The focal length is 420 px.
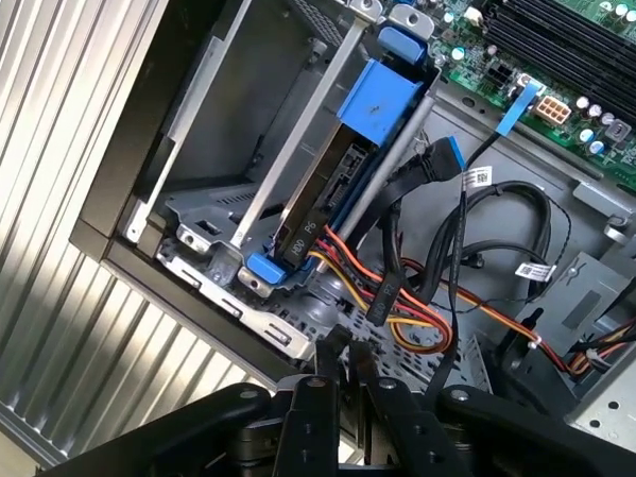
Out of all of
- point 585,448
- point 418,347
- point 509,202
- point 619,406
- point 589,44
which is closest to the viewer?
point 585,448

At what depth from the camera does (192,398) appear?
41.7 centimetres

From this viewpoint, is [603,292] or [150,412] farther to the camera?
[150,412]

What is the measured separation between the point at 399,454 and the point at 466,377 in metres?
0.204

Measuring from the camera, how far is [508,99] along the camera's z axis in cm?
27.9

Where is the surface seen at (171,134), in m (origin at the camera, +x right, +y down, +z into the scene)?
(-0.063, -0.045, 0.179)

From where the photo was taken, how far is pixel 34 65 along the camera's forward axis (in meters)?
0.390

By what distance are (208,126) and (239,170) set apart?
93 mm

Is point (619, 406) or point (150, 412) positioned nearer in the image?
point (619, 406)

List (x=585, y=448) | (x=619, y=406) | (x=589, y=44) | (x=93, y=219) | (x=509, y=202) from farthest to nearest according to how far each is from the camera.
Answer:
(x=509, y=202) → (x=589, y=44) → (x=93, y=219) → (x=619, y=406) → (x=585, y=448)

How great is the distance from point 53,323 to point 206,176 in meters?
0.305

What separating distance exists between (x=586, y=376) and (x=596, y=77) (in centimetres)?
18.8

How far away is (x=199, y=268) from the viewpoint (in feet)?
0.625

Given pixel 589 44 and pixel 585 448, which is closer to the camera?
pixel 585 448

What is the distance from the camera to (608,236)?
11.65 inches

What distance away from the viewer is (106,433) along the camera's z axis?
0.454 m

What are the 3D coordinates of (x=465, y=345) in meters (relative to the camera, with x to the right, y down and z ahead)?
(0.112, 0.081, 0.318)

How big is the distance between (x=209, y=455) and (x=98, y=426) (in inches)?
17.51

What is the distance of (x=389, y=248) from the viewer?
0.747 ft

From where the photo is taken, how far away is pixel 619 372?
0.161 metres

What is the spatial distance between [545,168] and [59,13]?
1.433 ft

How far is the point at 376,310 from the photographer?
0.185 metres

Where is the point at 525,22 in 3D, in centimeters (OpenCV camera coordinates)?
(13.3, -13.9, 27.0)
